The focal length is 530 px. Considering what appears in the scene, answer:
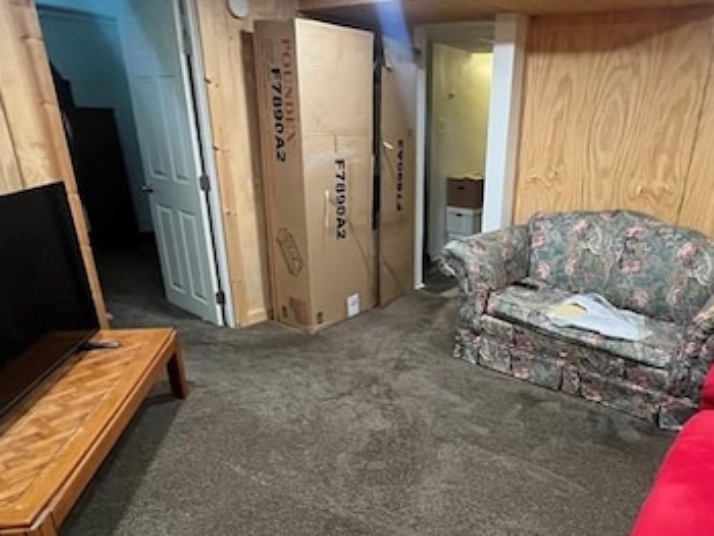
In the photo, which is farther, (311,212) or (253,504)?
(311,212)

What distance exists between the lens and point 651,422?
2.37 m

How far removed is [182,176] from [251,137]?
19.7 inches

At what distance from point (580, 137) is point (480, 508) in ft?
8.09

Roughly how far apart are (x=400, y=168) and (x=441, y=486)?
2.61 m

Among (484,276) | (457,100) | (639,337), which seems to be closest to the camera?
(639,337)

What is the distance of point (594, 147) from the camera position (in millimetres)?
3293

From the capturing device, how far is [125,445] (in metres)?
2.46

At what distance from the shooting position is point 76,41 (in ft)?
19.9

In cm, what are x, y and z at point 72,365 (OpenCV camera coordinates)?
(-114, 43, 240)

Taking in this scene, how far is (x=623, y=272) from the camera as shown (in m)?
2.93

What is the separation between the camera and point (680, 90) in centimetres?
290

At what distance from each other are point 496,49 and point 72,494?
3246 mm

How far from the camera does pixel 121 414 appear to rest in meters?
2.02

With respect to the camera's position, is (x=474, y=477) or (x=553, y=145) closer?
(x=474, y=477)

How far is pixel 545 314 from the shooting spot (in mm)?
2759

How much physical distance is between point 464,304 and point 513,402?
669mm

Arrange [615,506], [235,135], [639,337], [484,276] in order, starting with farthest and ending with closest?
1. [235,135]
2. [484,276]
3. [639,337]
4. [615,506]

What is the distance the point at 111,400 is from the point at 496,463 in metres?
1.53

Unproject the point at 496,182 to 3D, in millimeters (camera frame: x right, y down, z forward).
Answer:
(982, -564, 3653)

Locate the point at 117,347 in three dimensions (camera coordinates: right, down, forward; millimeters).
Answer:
(-1030, 381, 2559)

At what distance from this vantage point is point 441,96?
15.5 feet

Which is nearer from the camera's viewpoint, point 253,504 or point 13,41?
point 253,504
